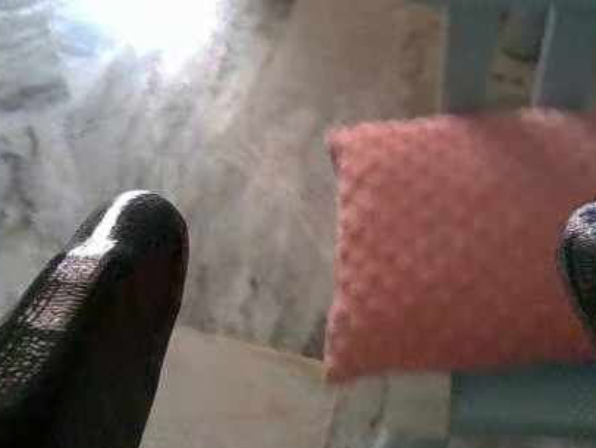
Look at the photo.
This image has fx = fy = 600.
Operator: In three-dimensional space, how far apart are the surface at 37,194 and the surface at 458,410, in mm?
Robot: Looks like 838 mm.
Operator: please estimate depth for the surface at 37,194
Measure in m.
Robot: I'd say 1.049 m.
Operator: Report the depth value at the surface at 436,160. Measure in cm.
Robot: Approximately 51.6 cm.
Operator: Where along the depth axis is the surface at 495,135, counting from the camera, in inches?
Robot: I'd say 20.5 in.
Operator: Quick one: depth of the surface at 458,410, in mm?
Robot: 472 mm.
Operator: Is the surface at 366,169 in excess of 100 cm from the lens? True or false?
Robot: false
